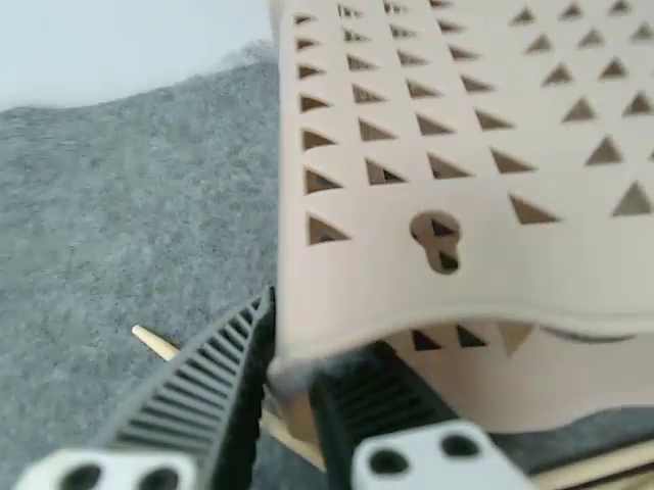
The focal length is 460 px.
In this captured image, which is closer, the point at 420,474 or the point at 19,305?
the point at 420,474

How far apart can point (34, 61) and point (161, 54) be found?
7.2cm

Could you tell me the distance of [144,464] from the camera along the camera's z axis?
7.2 centimetres

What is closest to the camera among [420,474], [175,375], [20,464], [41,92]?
[420,474]

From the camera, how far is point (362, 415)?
0.088 m

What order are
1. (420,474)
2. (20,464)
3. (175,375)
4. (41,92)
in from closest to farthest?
1. (420,474)
2. (175,375)
3. (20,464)
4. (41,92)

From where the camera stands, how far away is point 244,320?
119 millimetres

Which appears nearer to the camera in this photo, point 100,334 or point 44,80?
point 100,334

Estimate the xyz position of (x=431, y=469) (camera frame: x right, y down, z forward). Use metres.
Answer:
(0.017, 0.034, 0.071)

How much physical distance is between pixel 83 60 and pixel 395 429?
26.9 cm

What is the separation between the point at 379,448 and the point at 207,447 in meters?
0.029

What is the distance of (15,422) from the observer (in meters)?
0.166

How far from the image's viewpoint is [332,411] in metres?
0.090

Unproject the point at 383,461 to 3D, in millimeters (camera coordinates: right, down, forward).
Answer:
(11, 35, 75)

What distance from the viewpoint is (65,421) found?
0.165m

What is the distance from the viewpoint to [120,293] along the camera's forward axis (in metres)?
0.191

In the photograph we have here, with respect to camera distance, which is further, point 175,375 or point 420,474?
point 175,375

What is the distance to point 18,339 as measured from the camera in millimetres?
182

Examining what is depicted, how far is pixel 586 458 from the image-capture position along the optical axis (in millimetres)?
141

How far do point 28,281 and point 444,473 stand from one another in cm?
18.9

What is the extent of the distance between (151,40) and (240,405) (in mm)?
241

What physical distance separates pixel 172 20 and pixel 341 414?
0.252m

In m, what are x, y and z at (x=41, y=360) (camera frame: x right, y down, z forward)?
(-0.105, 0.045, 0.178)
